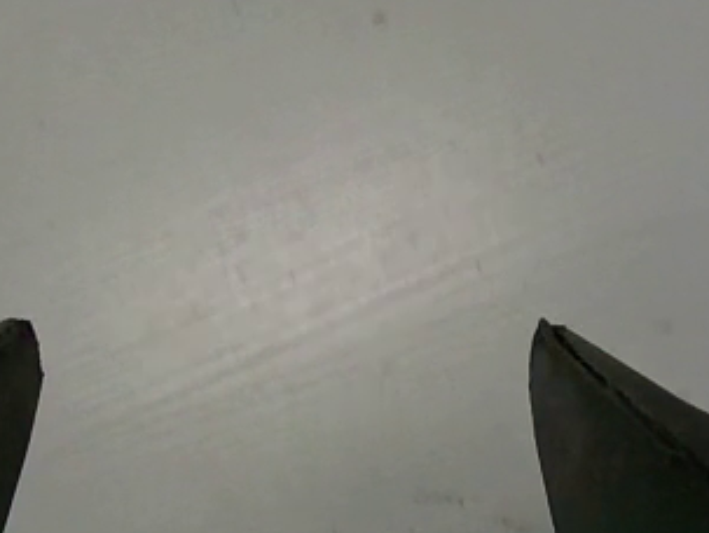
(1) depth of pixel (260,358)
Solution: The scene depth at pixel (260,358) is 0.302 m.
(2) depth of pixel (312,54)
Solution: The scene depth at pixel (312,54) is 0.316 m.
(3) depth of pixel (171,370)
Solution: The scene depth at pixel (171,370) is 0.305 m.
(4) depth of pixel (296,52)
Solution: The scene depth at pixel (296,52) is 0.317 m.
